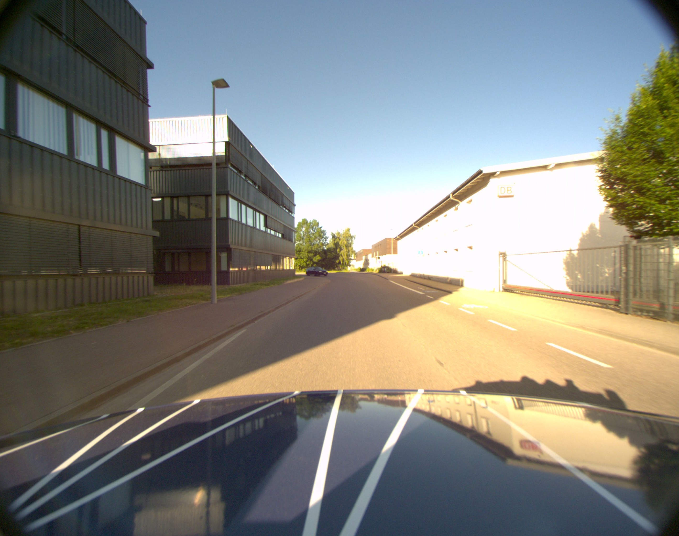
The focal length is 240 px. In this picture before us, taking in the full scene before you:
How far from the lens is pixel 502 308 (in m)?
9.25

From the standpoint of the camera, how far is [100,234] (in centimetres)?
791

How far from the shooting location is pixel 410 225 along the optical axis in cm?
2993

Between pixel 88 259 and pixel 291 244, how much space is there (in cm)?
2313

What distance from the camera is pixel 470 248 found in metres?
16.1

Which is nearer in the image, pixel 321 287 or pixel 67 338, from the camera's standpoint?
pixel 67 338

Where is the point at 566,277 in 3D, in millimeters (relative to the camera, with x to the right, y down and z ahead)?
(12103, 354, 12784)

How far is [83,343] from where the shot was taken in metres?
5.14

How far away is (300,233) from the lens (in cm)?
6037

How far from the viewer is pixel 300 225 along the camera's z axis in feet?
199

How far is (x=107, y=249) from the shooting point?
8.16 meters

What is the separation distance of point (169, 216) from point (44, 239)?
34.8 ft

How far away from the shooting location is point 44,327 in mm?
5587

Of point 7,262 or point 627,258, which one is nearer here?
point 7,262

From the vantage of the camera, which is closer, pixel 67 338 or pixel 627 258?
pixel 67 338

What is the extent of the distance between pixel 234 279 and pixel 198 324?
10.1m

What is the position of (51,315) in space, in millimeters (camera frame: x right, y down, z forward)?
(-8105, 1267, 6693)

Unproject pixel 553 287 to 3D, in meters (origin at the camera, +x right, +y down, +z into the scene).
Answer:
(11.44, 0.90, 12.83)

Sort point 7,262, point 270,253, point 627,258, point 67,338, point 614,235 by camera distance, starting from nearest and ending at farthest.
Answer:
1. point 67,338
2. point 7,262
3. point 627,258
4. point 614,235
5. point 270,253

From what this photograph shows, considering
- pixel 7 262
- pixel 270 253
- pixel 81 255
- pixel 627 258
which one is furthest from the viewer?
pixel 270 253

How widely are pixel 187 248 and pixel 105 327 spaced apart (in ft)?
35.8

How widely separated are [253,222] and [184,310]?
40.0 feet

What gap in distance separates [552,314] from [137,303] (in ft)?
47.5
